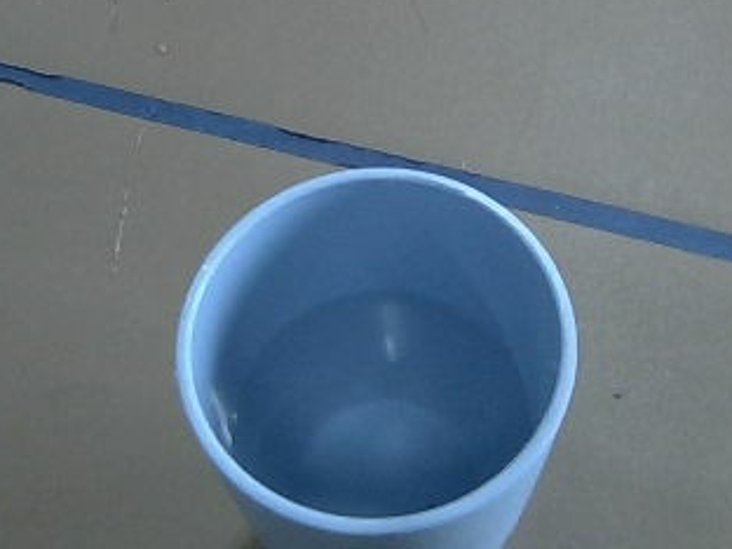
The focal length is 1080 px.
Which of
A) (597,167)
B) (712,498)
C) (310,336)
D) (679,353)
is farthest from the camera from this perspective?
(597,167)

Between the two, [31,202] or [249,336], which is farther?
[31,202]

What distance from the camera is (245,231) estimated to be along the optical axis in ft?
0.75

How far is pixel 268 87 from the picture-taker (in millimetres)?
385

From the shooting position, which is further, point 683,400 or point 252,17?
point 252,17

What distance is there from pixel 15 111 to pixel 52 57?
27 millimetres

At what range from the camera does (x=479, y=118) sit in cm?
37.4

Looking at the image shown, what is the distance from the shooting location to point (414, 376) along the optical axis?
0.29m

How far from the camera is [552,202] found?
0.35 m

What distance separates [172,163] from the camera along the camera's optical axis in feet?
1.21

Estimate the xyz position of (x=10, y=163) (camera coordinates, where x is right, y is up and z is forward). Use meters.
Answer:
(-0.123, 0.039, 0.372)

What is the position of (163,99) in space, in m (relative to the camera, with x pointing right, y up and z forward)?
(-0.073, 0.063, 0.385)

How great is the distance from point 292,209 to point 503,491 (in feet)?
0.25

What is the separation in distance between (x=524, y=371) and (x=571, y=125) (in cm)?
14.4

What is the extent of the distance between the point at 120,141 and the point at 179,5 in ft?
0.22

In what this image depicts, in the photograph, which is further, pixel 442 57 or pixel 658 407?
pixel 442 57

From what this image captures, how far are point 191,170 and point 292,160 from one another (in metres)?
0.03

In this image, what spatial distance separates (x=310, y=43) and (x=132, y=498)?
17.7 cm

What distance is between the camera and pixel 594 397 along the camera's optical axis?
0.32 m

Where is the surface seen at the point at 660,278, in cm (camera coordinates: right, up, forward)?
(9.1, -0.1, 33.8)

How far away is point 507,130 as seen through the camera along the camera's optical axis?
0.37 metres

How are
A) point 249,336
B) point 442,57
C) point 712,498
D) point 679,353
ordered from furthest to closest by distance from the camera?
point 442,57 > point 679,353 > point 712,498 > point 249,336

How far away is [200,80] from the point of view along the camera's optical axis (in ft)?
1.27
